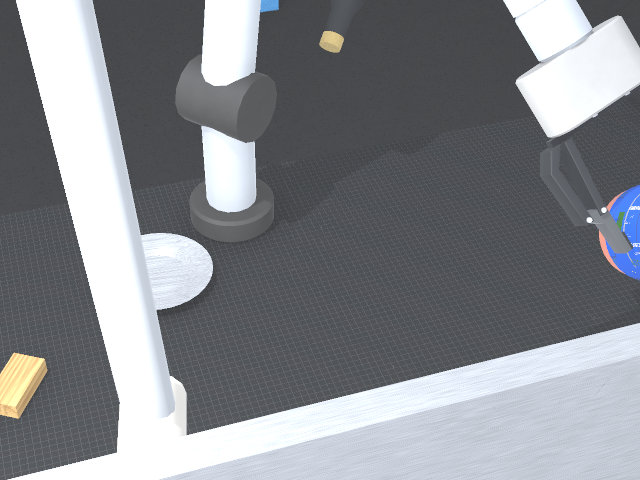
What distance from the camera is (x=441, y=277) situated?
132.6cm

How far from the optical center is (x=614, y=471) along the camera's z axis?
58.2 cm

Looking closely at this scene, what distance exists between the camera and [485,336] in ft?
4.097

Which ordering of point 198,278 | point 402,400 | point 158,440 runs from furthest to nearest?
point 198,278 > point 158,440 > point 402,400

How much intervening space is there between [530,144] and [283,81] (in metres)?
1.369

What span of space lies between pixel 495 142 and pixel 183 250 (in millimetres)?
505

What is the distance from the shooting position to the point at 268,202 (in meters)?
1.380

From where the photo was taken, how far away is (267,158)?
8.394ft

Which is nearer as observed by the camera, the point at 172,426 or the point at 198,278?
the point at 172,426

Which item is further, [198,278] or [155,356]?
[198,278]

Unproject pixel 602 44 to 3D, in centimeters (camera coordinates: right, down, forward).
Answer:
(22.8, -15.8, 85.0)

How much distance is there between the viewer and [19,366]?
117.6 centimetres

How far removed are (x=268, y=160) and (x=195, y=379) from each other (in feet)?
4.611

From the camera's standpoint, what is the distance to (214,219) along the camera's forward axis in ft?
4.437

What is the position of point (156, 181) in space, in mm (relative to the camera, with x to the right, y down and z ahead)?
(-385, -138, 2483)

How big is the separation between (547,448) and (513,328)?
0.723m

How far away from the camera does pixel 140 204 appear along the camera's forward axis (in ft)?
4.689
